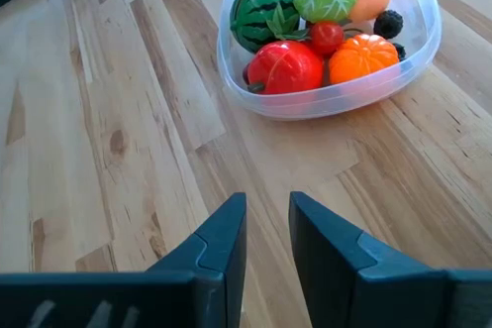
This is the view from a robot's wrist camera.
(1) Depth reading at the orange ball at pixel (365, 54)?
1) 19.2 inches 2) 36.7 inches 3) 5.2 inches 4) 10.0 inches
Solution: 4
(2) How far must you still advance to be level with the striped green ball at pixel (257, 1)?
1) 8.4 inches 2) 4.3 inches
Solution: 1
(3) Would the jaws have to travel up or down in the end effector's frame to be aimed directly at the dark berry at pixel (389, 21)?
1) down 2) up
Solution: 2
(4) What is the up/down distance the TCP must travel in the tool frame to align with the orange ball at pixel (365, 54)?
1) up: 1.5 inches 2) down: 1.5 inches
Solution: 1
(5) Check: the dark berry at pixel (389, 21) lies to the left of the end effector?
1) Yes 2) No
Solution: 2
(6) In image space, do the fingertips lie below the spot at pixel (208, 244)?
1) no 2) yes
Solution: 1
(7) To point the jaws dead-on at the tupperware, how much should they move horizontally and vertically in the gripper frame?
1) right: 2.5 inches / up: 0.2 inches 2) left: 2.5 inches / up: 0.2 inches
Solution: 1
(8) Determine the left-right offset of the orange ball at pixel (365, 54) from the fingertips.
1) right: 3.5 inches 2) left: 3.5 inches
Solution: 1
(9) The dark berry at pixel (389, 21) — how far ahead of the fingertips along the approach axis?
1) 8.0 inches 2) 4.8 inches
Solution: 1
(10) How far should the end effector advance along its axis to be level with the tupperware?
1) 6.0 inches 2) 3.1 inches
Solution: 1
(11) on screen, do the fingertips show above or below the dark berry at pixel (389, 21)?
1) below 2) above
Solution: 1
